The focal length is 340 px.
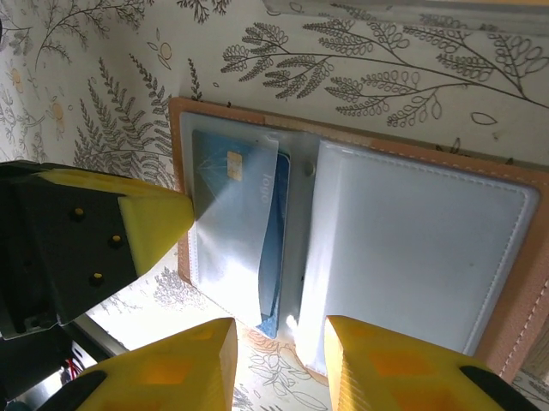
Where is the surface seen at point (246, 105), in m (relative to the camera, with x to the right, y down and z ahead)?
(-0.013, -0.041, 0.138)

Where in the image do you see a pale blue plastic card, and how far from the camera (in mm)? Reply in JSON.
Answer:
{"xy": [225, 184], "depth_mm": 150}

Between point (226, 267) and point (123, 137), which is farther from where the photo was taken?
point (123, 137)

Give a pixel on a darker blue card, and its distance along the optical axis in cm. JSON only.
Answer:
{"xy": [274, 224], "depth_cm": 14.1}

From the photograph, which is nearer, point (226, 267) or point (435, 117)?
point (435, 117)

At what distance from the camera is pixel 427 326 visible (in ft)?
0.37

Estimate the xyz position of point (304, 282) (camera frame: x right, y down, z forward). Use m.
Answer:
(0.012, 0.034, 0.144)

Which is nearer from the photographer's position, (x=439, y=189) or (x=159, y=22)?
(x=439, y=189)

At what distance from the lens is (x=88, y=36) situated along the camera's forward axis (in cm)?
18.4

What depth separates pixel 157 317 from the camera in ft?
0.79

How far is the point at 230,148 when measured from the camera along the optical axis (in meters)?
0.14

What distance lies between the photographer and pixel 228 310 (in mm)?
183

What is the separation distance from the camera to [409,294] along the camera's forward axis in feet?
0.37

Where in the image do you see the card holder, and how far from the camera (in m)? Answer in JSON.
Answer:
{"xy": [420, 248], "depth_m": 0.109}

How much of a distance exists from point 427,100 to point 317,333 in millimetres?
102

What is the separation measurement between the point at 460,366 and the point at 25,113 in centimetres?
32.3

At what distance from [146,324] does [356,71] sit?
0.23m

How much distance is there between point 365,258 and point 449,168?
4.1cm

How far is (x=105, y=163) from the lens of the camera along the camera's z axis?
0.706ft

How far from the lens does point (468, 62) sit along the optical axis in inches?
3.59
